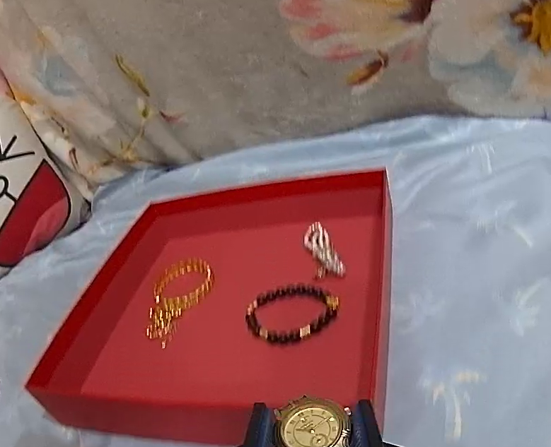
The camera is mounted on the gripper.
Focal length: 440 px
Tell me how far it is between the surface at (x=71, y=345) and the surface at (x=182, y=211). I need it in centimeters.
18.3 cm
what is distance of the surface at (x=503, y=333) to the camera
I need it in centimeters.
24.6 cm
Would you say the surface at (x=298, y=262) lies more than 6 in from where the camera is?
yes
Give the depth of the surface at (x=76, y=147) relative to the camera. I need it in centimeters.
66.5 cm
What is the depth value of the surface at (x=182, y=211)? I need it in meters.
0.446 m
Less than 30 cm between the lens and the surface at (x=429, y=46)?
no
